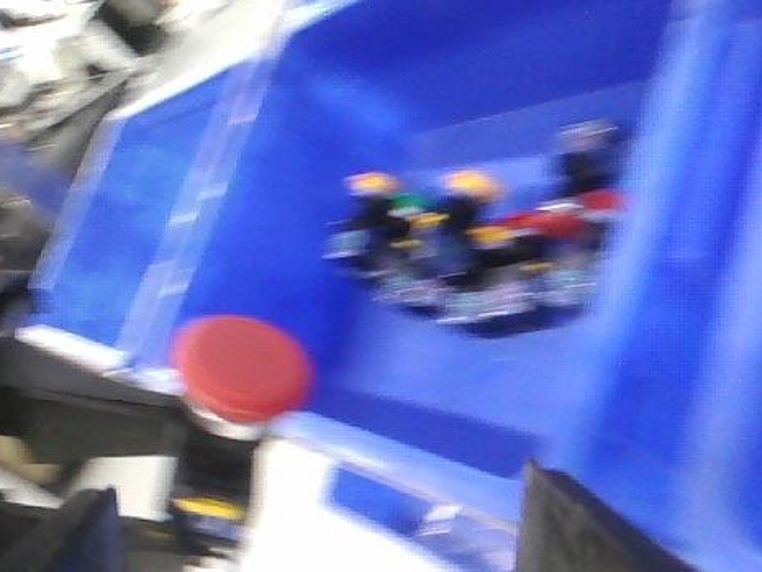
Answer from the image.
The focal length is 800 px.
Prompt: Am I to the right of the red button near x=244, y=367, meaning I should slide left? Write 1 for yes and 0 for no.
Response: 1

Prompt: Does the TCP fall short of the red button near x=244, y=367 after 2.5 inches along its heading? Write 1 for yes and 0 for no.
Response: 1

